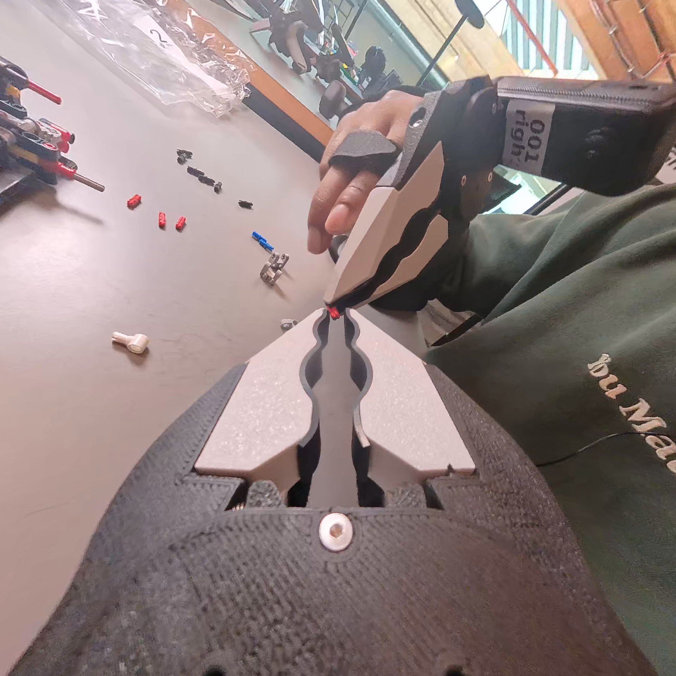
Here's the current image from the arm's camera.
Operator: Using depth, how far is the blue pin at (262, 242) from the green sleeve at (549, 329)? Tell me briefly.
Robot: 283 mm or so.
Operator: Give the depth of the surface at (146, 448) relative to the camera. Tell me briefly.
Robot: 134 mm.
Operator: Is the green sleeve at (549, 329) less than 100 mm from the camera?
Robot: No
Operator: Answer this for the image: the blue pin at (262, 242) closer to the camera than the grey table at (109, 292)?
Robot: No
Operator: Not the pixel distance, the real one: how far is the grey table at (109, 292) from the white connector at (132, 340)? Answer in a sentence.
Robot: It comes to 40 mm.
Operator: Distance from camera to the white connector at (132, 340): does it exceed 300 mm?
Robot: No
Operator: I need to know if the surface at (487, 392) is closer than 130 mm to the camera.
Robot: No
